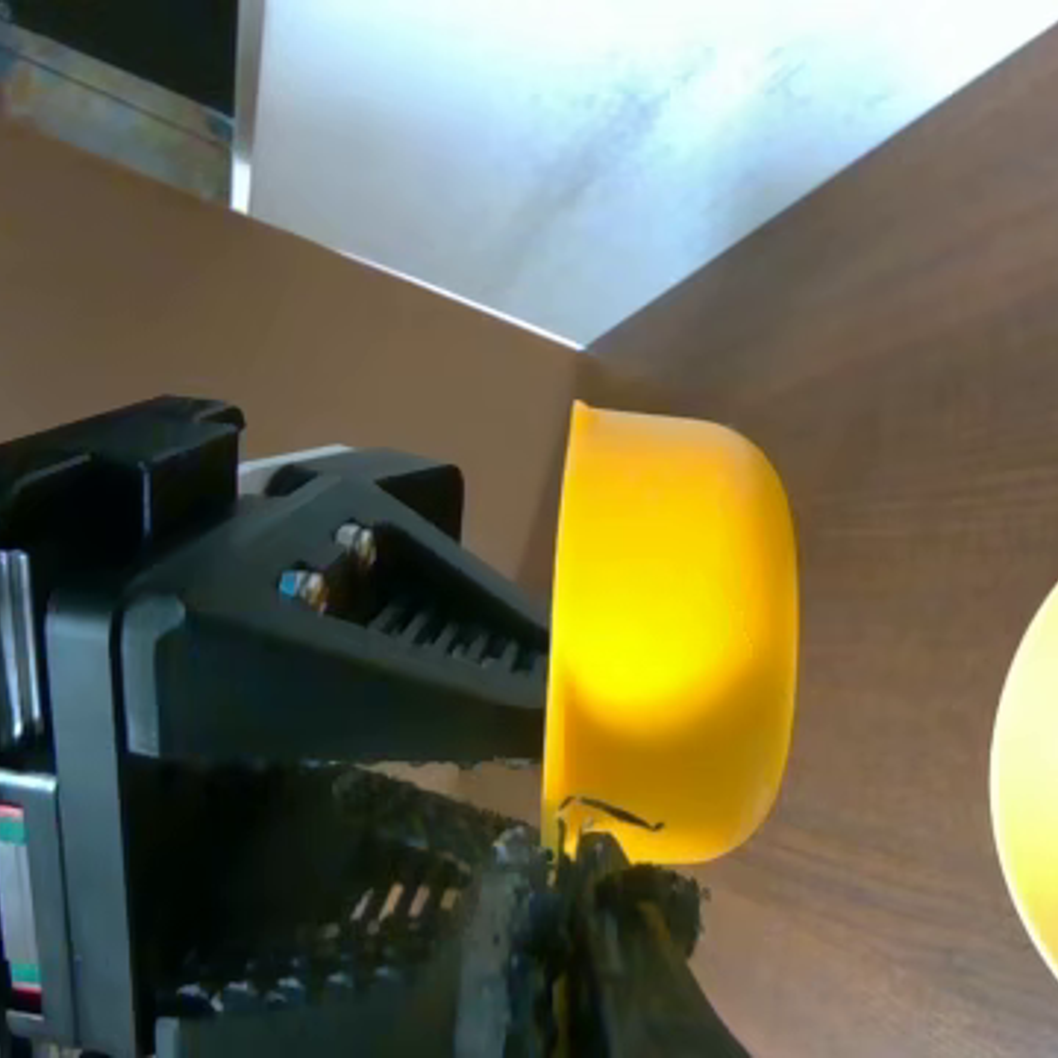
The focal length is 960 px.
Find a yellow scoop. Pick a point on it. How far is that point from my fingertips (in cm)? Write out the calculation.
Where the fingertips would meet: at (566, 877), depth ≈ 9.5 cm
Yellow scoop: at (677, 559), depth ≈ 10.7 cm
Ahead = object depth - fingertip depth = 10.7 - 9.5 = 1.2 cm
Right of the fingertips ≈ 1.2 cm
Down from the fingertips ≈ -3.1 cm
Total distance = √(ahead² + right² + down²) = √(1.2² + 1.2² + (-3.1)²) = 3.5 cm
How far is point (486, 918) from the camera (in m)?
0.072
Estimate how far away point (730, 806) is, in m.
0.108
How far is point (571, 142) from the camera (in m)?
0.649
